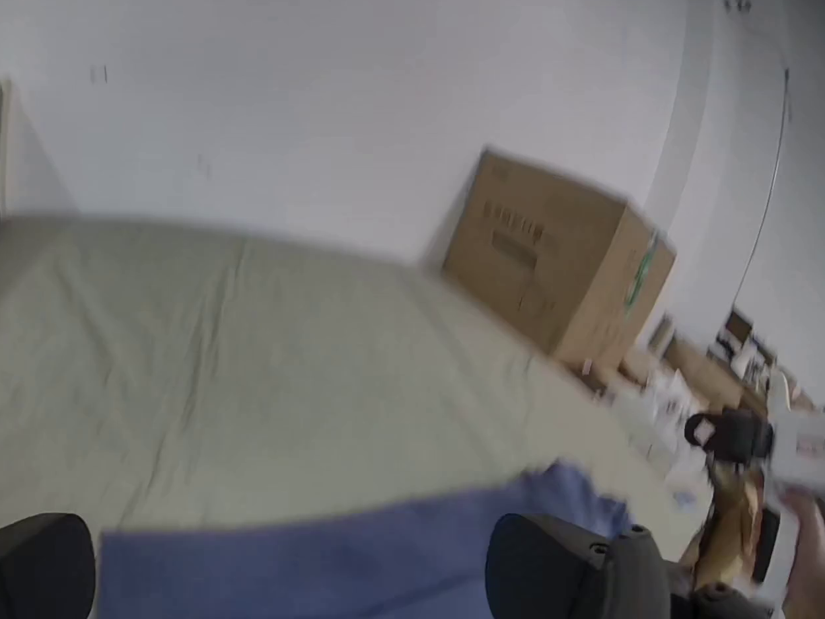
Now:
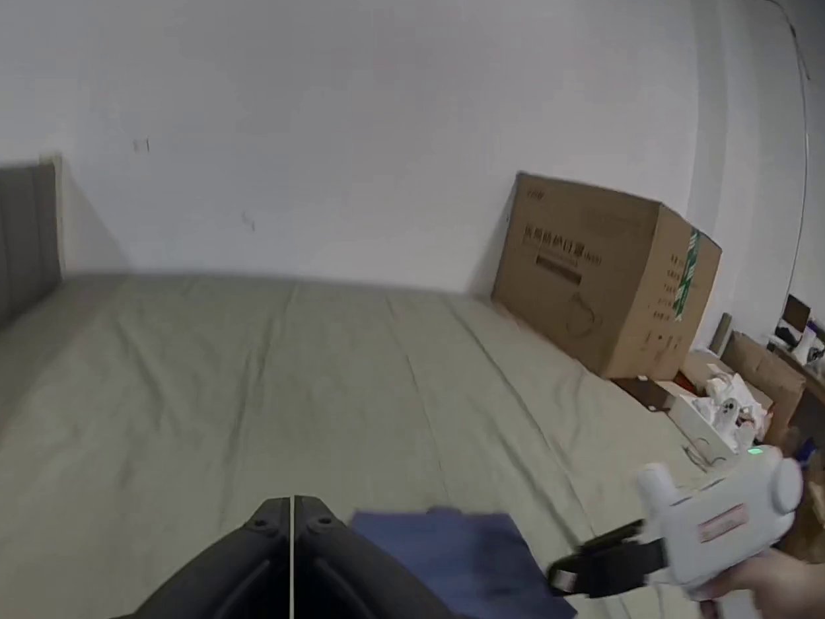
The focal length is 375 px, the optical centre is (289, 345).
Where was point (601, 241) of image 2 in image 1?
[564, 225]
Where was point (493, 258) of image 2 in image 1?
[449, 232]
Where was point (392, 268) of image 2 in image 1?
[339, 229]
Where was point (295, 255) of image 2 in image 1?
[237, 205]
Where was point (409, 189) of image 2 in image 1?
[365, 148]
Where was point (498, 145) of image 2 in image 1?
[466, 116]
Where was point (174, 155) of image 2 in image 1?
[123, 90]
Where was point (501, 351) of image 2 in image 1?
[446, 322]
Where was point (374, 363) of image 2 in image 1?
[302, 314]
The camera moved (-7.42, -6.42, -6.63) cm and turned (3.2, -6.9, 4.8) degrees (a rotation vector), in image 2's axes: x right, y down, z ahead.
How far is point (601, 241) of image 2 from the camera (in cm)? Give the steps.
In image 1: (564, 225)
Lens distortion: too large to triangulate
Depth by eye ≈ 90.0 cm
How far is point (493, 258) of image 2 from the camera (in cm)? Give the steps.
In image 1: (449, 232)
Lens distortion: too large to triangulate
Depth by eye ≈ 120.3 cm
